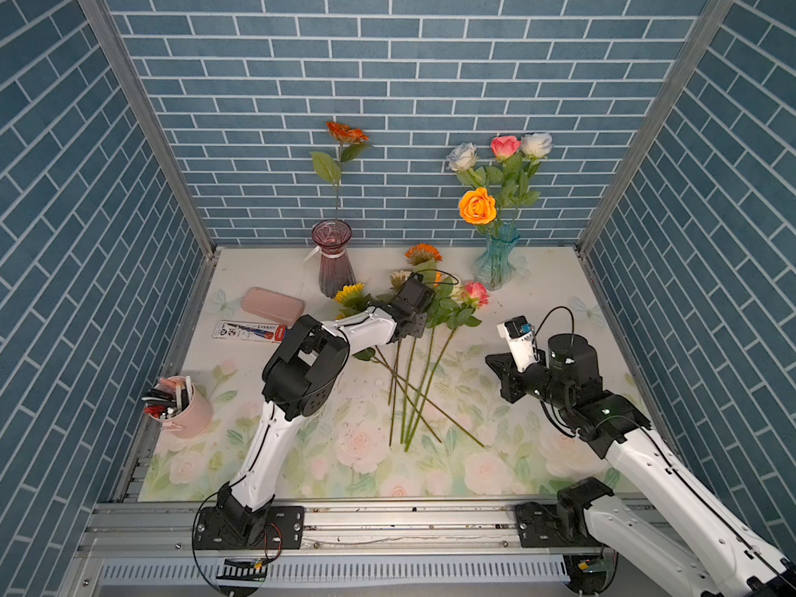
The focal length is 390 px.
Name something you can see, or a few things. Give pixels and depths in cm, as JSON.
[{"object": "orange yellow rose", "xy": [476, 206], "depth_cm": 82.7}, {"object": "pink rose tall", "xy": [510, 178], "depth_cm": 97.0}, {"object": "pink pen cup", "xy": [185, 409], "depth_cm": 78.9}, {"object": "aluminium base rail", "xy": [350, 550], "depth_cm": 73.3}, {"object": "blue glass vase", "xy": [494, 268], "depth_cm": 108.3}, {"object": "purple glass vase", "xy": [333, 235], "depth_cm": 101.1}]
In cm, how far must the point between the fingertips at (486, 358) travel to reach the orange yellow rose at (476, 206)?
31.5
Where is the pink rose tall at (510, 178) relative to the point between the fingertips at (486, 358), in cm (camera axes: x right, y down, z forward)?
10.5, -40.9, 17.4
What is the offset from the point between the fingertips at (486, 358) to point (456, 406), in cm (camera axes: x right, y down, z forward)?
-3.8, 13.4, 11.9
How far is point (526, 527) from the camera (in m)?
0.750
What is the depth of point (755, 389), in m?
0.702
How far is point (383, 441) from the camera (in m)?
0.862
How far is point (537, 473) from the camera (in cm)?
82.4
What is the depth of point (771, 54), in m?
0.679
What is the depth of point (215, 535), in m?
0.740
